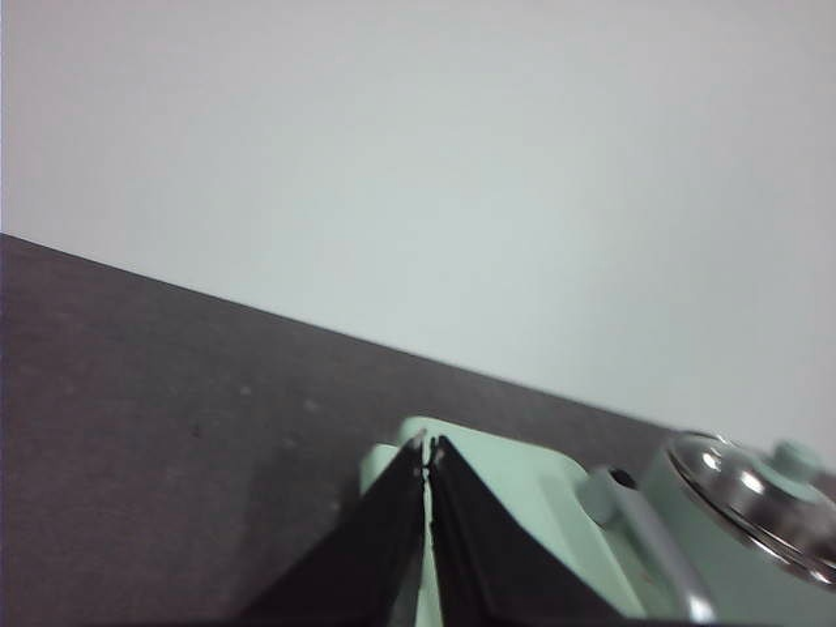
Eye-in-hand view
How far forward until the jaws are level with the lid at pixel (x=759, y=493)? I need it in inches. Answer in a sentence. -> The forward distance from the fingertips along the gripper's axis to the lid at pixel (x=759, y=493) is 9.9 inches.
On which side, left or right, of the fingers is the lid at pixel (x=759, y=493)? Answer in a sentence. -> For alignment with the lid at pixel (x=759, y=493), the direction of travel is right.
